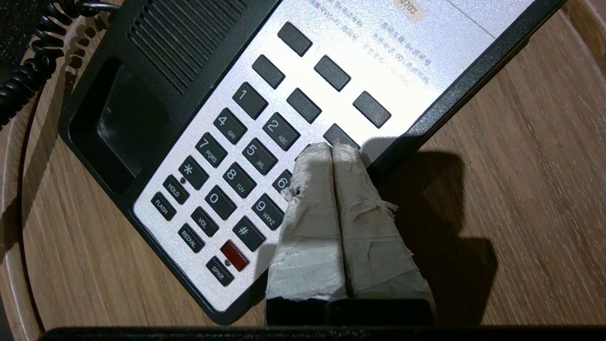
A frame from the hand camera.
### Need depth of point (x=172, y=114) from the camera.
approximately 6.0 inches

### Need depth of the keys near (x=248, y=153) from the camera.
approximately 5.6 inches

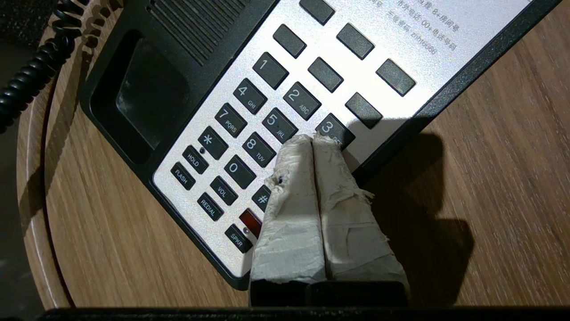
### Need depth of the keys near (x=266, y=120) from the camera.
approximately 5.3 inches

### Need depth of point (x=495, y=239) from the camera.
approximately 5.7 inches

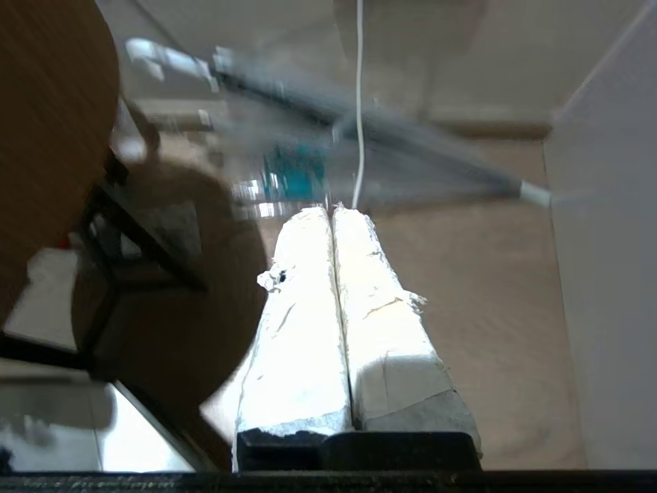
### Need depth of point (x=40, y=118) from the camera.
approximately 10.6 inches

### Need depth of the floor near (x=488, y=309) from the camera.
approximately 31.0 inches

